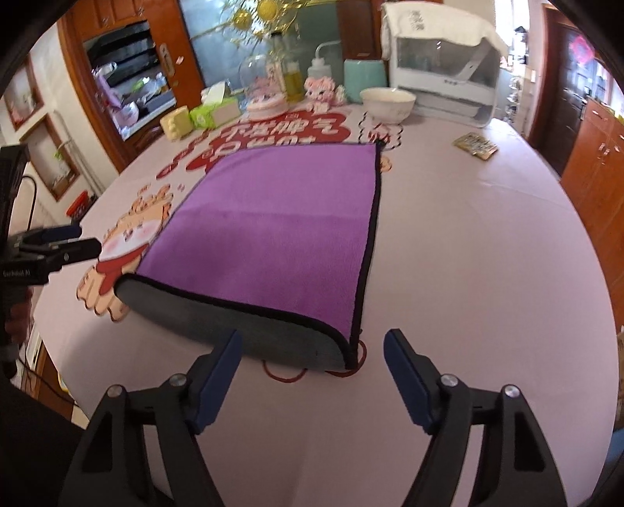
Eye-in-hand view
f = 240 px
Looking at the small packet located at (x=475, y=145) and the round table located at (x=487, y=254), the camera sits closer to the round table.
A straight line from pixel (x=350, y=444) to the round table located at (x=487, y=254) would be two hundred thirty-three millimetres long.
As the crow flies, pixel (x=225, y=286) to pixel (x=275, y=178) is one hundred seventy-nine millimetres.
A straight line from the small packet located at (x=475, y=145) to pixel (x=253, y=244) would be four hundred forty-four millimetres long.
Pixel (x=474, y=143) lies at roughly three hundred forty millimetres from the camera.
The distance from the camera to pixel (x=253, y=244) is two hundred fifty-eight millimetres.
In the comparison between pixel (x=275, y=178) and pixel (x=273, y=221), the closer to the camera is pixel (x=273, y=221).
